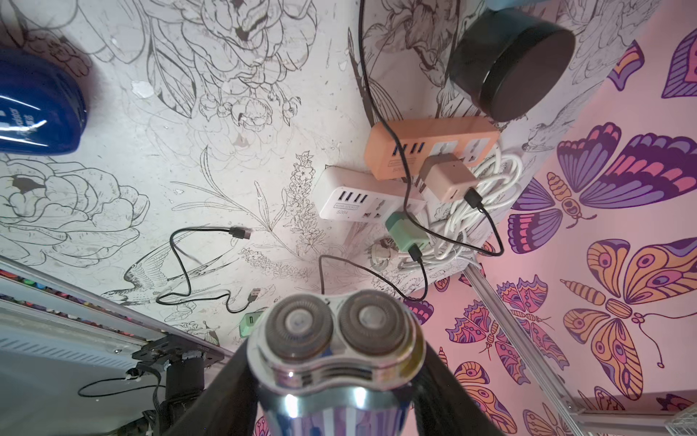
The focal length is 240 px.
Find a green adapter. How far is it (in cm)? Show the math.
Location: (407, 235)
Edges: (395, 212), (414, 244)
Size in pixels = sqrt((414 - 395)^2 + (244 - 212)^2) = 37 px
True size ≈ 4.7 cm
Depth = focal length * true size / size in pixels = 240 * 4.7 / 37 = 30.5 cm
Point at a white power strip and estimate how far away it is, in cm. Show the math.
Location: (349, 196)
Edges: (354, 221), (362, 173)
Size in pixels = sqrt((362 - 354)^2 + (221 - 173)^2) = 49 px
True size ≈ 5.8 cm
Depth = focal length * true size / size in pixels = 240 * 5.8 / 49 = 28.4 cm
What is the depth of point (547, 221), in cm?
52.3
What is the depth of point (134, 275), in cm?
28.5
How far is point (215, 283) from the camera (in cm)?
35.5
